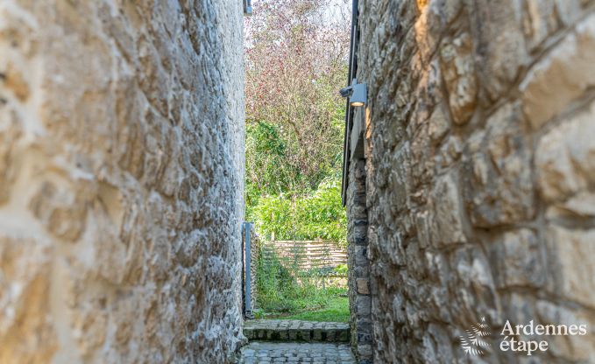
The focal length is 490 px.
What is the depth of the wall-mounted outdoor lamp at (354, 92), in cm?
401.2
